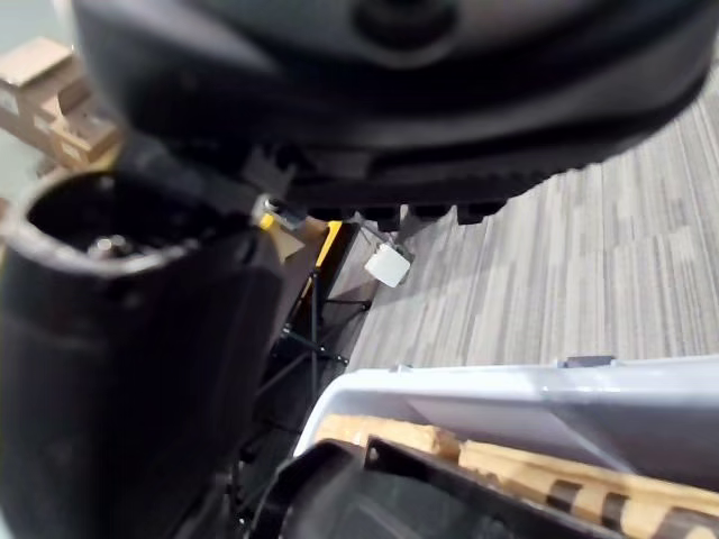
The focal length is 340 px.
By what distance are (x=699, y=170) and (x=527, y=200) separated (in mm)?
442

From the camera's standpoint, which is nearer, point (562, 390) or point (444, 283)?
point (562, 390)

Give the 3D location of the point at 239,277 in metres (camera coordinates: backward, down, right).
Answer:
(-0.057, 0.001, -0.022)

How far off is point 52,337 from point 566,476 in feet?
0.516

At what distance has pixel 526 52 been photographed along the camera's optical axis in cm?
4.4

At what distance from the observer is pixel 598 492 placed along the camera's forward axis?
0.380 ft

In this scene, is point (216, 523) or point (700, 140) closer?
point (216, 523)

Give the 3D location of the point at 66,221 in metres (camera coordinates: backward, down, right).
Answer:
(-0.042, -0.007, -0.037)

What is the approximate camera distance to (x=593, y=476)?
121 mm

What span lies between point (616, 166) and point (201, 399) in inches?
45.13

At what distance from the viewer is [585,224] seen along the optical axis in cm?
90.2

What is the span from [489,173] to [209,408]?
0.067m

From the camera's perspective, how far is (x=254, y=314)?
0.063m

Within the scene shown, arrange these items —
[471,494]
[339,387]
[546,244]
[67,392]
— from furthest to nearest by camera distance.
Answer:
[546,244]
[339,387]
[471,494]
[67,392]

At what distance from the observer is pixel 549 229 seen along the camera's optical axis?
0.991 m

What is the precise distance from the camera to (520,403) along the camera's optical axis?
175mm

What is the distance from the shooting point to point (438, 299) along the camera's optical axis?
124.5 cm

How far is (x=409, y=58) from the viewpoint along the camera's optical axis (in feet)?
0.143

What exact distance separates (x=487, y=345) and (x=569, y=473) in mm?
882

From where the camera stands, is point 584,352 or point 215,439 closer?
point 215,439

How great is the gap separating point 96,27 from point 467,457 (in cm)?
19.3

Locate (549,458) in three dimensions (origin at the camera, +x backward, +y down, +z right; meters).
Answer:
(-0.139, 0.075, 0.074)

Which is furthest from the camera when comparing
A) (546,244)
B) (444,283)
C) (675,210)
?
(444,283)
